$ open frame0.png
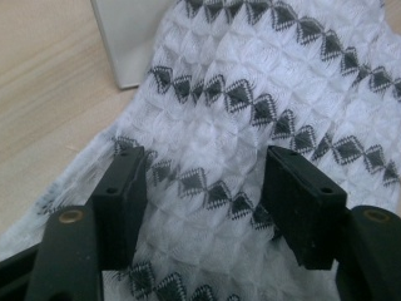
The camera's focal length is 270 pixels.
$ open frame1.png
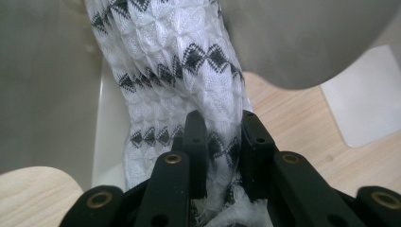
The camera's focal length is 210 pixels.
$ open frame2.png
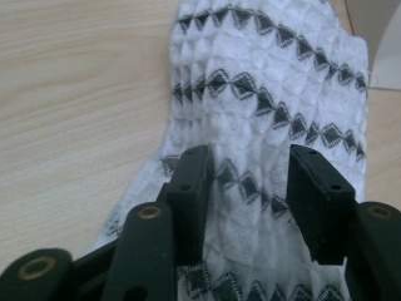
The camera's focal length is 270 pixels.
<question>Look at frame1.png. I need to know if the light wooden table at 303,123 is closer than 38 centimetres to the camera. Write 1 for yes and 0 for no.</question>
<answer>1</answer>
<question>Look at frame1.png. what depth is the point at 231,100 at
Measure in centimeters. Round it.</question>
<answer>~9 centimetres</answer>
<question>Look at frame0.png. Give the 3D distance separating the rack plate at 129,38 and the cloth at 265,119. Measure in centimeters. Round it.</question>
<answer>~7 centimetres</answer>
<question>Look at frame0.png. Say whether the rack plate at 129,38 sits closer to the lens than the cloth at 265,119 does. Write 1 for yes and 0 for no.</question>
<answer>0</answer>
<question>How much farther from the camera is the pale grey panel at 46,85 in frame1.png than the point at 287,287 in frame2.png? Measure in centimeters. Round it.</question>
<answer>6 centimetres</answer>
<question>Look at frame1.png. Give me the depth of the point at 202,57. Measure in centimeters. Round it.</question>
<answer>~9 centimetres</answer>
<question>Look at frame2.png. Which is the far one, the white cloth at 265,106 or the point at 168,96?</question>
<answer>The point at 168,96</answer>
